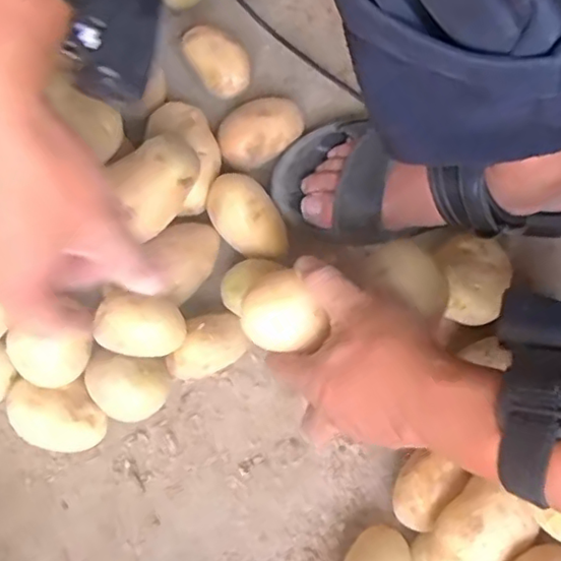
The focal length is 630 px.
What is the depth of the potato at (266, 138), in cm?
53.5
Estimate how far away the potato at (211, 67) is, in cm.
55.2
